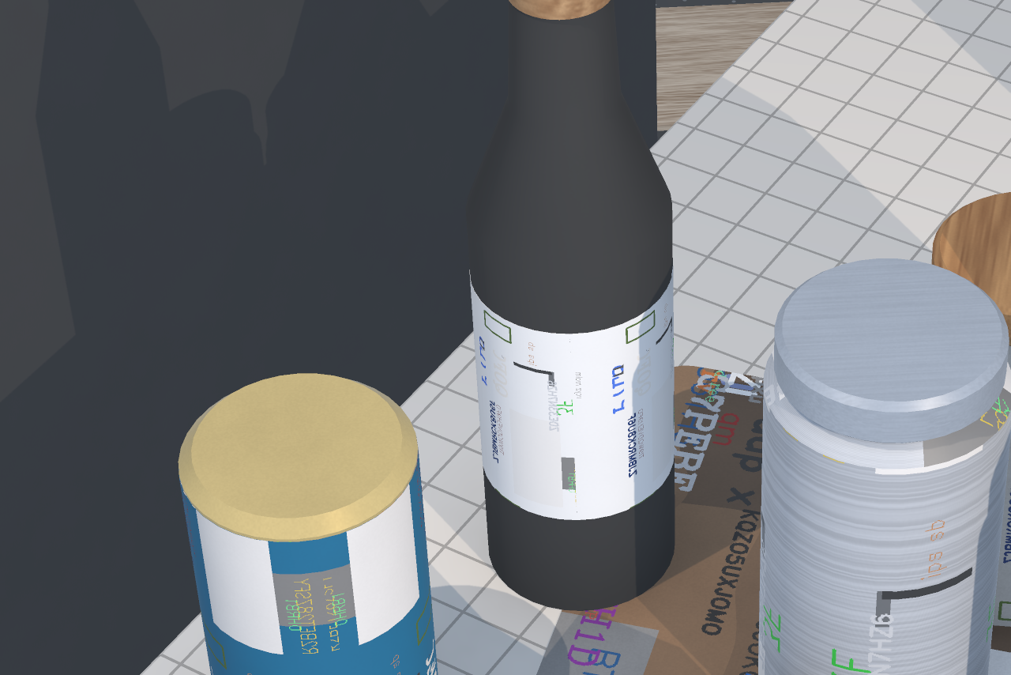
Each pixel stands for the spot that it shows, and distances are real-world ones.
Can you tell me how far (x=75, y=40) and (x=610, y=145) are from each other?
39.9cm

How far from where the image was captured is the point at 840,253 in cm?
104.7

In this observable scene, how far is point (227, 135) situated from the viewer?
1277 millimetres

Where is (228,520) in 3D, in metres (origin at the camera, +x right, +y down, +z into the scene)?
(-0.074, 0.049, 0.788)

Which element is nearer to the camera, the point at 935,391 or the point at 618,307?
the point at 935,391

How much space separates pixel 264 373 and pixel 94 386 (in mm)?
134

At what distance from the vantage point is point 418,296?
4.846ft

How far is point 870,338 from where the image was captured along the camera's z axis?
0.789 m

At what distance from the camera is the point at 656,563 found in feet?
3.028

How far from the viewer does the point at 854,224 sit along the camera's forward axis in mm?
1059

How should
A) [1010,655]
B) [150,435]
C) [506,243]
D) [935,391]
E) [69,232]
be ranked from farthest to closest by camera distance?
[150,435]
[69,232]
[1010,655]
[506,243]
[935,391]

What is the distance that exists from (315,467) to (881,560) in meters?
0.157

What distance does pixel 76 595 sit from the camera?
1298 millimetres

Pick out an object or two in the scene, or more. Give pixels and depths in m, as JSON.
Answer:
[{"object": "jar", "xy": [883, 473], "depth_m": 0.781}]

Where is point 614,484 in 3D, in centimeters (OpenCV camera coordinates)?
(3.3, 4.4, 88.8)

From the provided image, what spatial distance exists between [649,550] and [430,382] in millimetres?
124

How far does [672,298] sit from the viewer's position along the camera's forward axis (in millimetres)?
870

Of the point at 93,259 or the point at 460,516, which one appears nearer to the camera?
the point at 460,516
